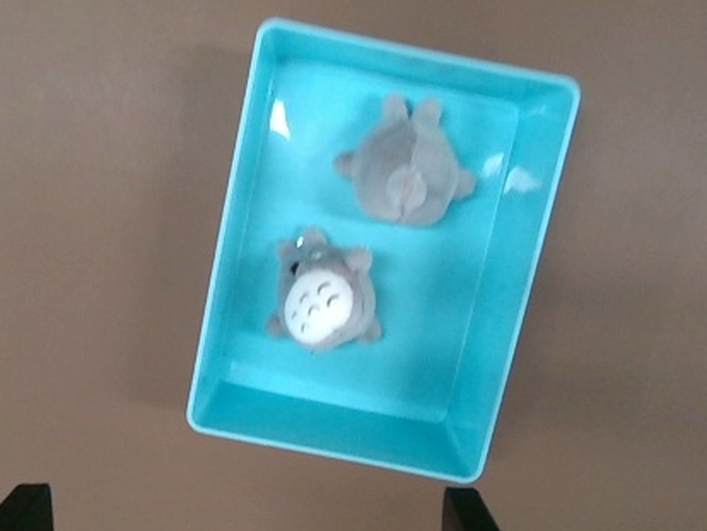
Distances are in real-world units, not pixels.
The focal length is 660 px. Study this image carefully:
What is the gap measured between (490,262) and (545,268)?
55 mm

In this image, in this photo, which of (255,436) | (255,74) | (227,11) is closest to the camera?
(255,74)

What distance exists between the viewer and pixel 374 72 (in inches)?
22.49

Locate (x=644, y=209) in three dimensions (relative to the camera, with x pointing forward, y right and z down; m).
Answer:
(0.622, 0.260, -0.050)

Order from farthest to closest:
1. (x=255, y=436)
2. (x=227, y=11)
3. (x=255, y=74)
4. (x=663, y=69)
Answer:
(x=663, y=69)
(x=227, y=11)
(x=255, y=436)
(x=255, y=74)

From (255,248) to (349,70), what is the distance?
0.580 ft

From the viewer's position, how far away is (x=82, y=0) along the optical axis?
55.5cm

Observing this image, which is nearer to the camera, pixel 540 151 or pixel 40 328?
pixel 540 151

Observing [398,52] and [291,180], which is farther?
[291,180]

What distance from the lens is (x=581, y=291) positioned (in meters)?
0.629

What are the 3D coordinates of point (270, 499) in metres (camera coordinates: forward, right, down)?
(0.634, -0.081, 0.228)

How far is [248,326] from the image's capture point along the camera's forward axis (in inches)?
24.00

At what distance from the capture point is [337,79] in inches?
23.01

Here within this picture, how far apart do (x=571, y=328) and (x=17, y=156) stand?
530mm

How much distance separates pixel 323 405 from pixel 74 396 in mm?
237

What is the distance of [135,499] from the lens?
62.4cm

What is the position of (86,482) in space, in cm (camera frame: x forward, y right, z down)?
(61.7, -26.0, 21.1)

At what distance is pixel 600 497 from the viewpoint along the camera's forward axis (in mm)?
660

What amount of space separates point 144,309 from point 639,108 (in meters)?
0.479

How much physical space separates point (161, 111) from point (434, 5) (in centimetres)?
25.5

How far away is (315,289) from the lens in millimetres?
540

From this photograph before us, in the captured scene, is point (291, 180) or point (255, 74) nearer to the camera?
point (255, 74)

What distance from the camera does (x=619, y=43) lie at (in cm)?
59.9
